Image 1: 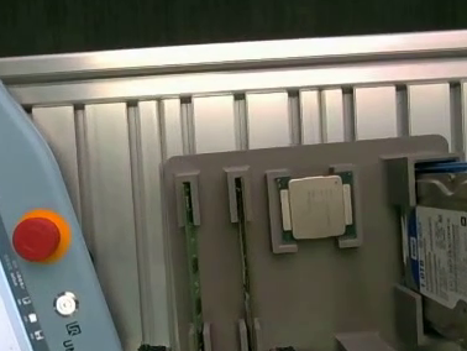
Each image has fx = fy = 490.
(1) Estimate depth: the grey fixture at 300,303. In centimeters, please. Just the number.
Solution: 35.9
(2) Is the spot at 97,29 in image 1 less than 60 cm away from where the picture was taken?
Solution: No
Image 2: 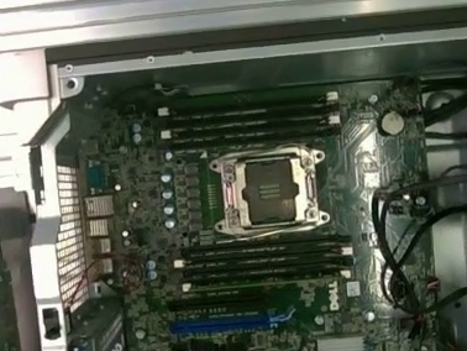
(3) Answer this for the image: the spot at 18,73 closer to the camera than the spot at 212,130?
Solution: Yes
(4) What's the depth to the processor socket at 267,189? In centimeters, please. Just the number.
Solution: 44.5
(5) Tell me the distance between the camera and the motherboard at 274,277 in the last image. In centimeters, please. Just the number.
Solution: 44.3
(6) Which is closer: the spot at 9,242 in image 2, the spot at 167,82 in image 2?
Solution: spot at 167,82 in image 2
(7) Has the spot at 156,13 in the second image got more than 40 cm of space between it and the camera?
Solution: Yes
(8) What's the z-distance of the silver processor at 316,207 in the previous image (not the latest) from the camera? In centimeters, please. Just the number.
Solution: 34.7
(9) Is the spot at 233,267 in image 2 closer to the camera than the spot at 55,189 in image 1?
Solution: No
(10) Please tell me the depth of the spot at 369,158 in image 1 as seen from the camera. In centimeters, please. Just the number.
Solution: 36.5
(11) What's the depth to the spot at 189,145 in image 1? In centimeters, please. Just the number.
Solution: 36.4
